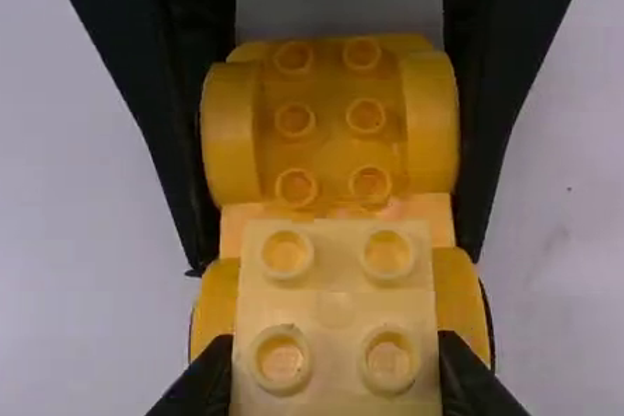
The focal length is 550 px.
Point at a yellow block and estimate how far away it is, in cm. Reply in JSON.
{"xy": [334, 394], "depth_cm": 8.2}
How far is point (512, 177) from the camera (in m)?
0.145
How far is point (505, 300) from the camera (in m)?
0.133
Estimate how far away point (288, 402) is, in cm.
8.1
